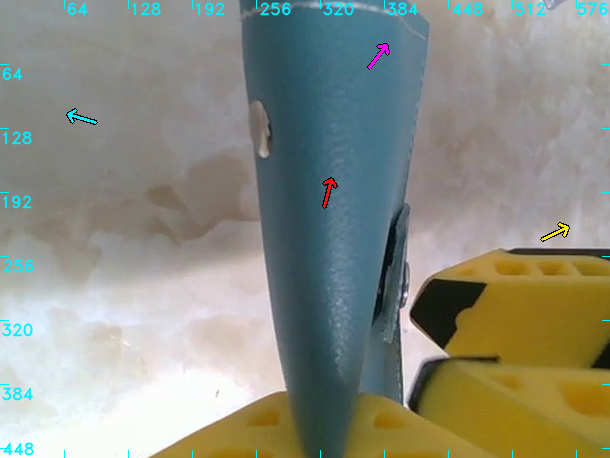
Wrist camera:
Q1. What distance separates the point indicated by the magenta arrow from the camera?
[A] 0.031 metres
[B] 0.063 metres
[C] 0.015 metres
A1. B

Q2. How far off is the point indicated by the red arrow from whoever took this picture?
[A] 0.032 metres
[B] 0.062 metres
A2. B

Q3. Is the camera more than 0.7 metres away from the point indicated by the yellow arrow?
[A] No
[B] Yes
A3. A

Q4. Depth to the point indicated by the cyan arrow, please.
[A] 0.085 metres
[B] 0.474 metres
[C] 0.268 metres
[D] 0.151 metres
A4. D

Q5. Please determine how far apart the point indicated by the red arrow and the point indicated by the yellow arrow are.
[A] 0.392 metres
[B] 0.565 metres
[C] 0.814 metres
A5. A

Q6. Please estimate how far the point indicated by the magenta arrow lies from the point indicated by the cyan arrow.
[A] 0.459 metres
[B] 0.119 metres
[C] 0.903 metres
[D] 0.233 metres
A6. B

